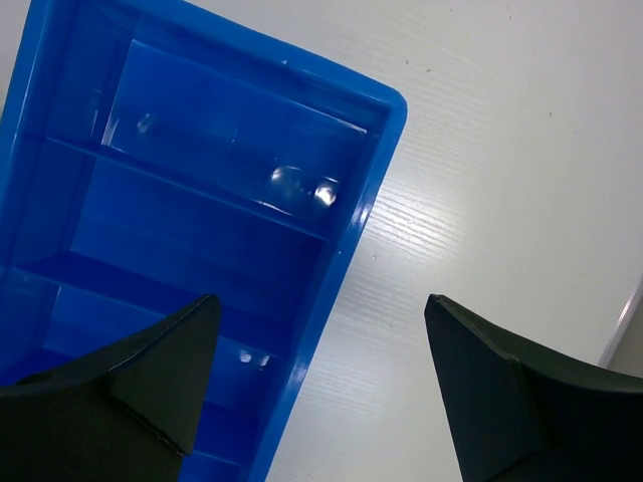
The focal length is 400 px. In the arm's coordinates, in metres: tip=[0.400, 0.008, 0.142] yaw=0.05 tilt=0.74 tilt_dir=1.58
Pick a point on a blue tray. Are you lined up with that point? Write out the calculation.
Blue tray: pixel (188, 156)
Spot straight below the gripper: (316, 257)
Error right in the image ≈ -0.093 m
Error up in the image ≈ 0.071 m
Image right, in the arm's axes = (cos(yaw), sin(yaw)) = (cos(0.05), sin(0.05)) = (0.999, 0.050)
Image up, in the arm's axes = (-sin(yaw), cos(yaw)) = (-0.050, 0.999)
Move = error right × image right + error up × image up = -0.093 × (0.999, 0.050) + 0.071 × (-0.050, 0.999) = (-0.096, 0.066) m
New position = tip + move = (0.400, 0.008) + (-0.096, 0.066) = (0.304, 0.074) m
Distance to move = √((-0.096)² + 0.066²) = 0.116 m
Lined up (within 0.02 m)? 0.116 ≥ 0.02, so no
